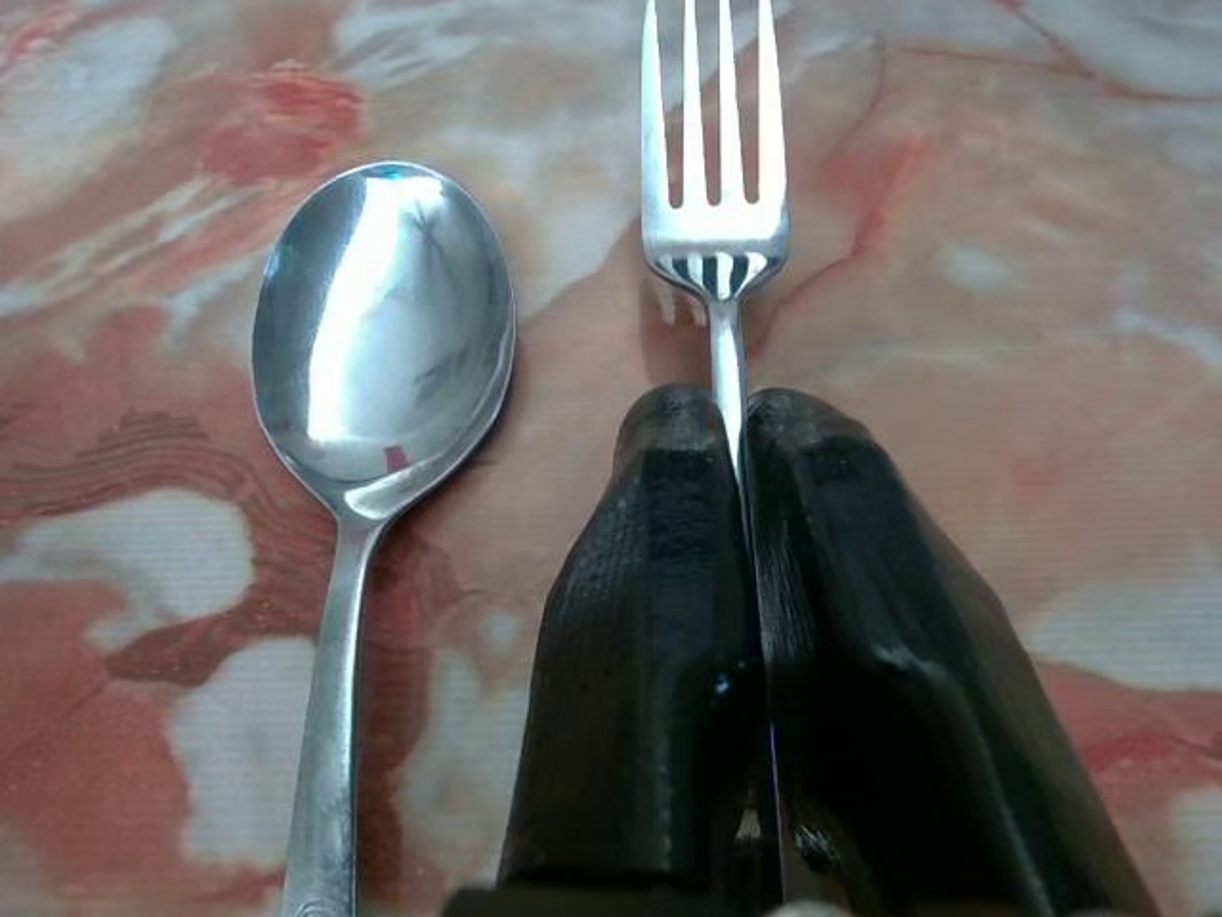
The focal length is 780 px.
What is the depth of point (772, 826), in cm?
8.3
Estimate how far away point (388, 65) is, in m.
0.183
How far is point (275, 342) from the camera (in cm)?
11.5
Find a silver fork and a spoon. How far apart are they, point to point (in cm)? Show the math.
Silver fork: pixel (718, 249), depth ≈ 13.7 cm
Spoon: pixel (384, 319), depth ≈ 11.3 cm
Gap across the image ≈ 5.5 cm
Depth gap = 13.7 − 11.3 = 2.4 cm
Straight-line distance = √(gap across the image² + depth gap²) = √(5.5² + 2.4²) = 6.0 cm
